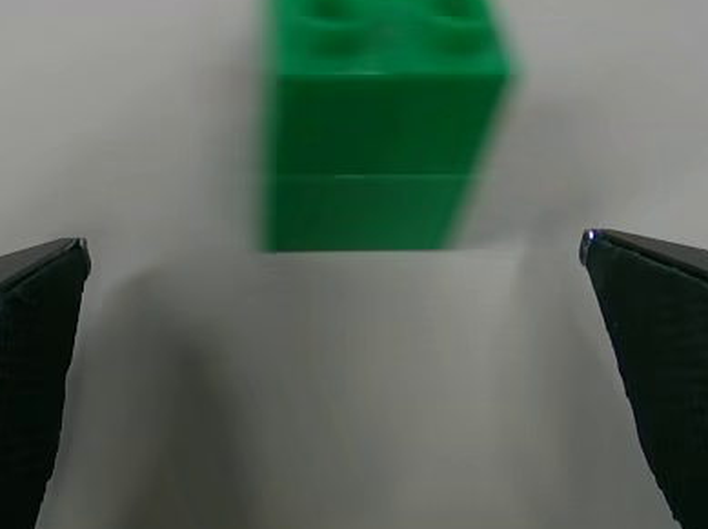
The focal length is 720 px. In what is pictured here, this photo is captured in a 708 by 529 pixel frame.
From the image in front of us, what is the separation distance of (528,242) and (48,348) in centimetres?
8.0

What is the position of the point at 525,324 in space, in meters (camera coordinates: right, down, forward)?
(0.026, 0.009, 0.116)

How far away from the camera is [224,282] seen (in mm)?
114

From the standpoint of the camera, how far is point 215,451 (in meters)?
0.099

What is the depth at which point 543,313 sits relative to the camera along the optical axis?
11.8cm

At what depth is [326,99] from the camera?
0.092 metres

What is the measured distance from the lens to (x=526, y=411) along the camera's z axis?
4.25 inches

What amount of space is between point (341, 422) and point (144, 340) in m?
0.031

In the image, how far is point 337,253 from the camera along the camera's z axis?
0.396 ft

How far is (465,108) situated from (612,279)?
0.029m

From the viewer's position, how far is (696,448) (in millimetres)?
79

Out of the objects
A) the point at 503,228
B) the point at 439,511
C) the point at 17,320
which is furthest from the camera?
the point at 503,228

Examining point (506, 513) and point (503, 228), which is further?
point (503, 228)

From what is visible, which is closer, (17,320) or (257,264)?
(17,320)

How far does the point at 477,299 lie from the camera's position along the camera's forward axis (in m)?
0.118

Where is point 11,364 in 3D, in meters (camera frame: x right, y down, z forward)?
(-0.034, 0.010, 0.070)

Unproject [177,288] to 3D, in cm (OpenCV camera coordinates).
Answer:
(-2.8, 0.4, 11.2)

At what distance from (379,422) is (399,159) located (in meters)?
0.037

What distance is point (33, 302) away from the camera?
0.248 ft

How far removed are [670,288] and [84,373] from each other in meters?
0.077

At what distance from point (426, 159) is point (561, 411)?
0.136ft

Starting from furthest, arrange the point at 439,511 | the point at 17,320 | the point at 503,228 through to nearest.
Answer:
the point at 503,228, the point at 439,511, the point at 17,320
